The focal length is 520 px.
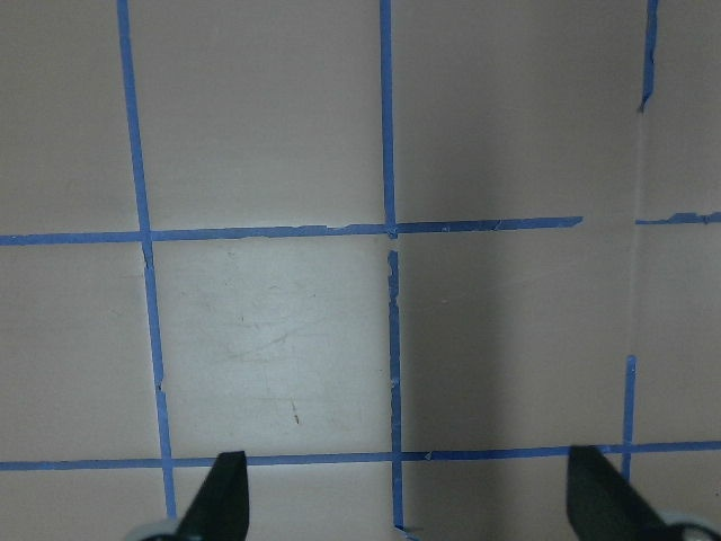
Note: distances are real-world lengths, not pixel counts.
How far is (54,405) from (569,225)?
1.806 feet

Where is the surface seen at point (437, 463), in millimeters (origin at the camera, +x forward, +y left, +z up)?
(548, -78, -201)

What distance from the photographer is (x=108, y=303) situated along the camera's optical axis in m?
0.520

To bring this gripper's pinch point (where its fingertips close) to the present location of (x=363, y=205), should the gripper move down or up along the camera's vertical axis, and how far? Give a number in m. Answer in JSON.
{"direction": "up", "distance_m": 0.122}

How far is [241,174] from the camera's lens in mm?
499

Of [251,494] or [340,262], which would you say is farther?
[251,494]

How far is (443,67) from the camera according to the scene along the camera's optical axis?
483 millimetres

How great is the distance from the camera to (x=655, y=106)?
48.9 centimetres

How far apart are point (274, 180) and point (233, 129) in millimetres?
60

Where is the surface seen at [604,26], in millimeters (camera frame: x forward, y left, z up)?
(477, -221, 225)

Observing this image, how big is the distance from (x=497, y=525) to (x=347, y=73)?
0.489 metres

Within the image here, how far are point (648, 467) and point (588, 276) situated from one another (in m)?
0.219

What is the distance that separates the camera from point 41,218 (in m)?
0.505

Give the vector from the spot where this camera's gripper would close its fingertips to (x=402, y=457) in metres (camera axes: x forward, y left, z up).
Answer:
(0.387, -0.029, -0.136)

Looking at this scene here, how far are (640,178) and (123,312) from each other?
1.712 ft

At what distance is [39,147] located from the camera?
1.621 feet

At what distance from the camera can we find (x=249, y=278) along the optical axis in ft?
1.692

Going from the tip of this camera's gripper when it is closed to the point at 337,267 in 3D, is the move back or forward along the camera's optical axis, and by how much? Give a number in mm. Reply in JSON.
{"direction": "forward", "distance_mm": 354}

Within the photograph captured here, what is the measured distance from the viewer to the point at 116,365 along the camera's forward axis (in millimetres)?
531

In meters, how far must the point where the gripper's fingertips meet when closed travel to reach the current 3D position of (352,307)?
0.362

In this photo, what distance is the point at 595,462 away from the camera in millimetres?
132

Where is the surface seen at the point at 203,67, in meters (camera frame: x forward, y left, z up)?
(0.482, 0.148, 0.190)

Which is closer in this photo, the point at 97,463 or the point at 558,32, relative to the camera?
the point at 558,32

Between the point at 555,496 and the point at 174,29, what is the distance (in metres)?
0.600
